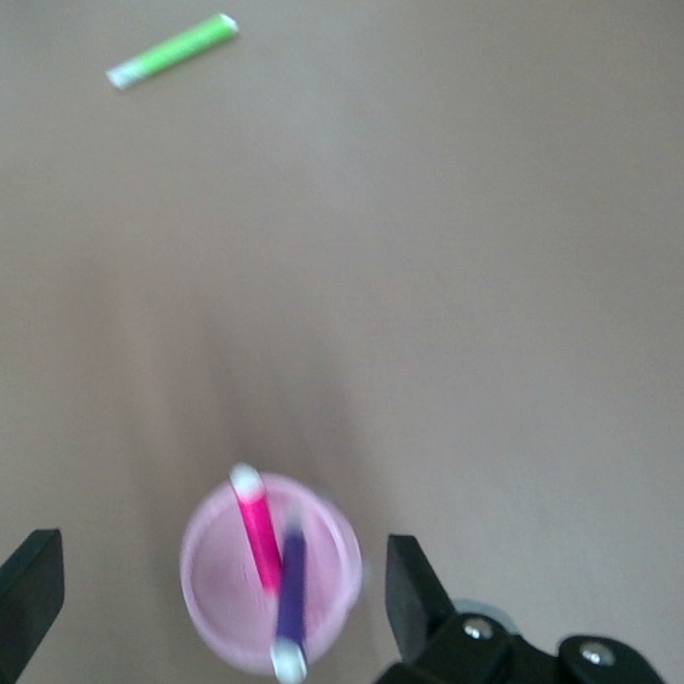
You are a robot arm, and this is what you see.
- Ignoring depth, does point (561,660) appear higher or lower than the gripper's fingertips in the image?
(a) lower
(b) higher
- a
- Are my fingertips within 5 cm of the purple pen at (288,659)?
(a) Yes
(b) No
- b
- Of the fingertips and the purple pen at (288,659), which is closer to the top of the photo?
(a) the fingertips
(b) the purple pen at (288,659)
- a
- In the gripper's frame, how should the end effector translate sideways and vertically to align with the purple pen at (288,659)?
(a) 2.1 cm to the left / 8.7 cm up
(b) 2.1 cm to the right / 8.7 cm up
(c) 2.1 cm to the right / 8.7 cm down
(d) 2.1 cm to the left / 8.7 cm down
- c
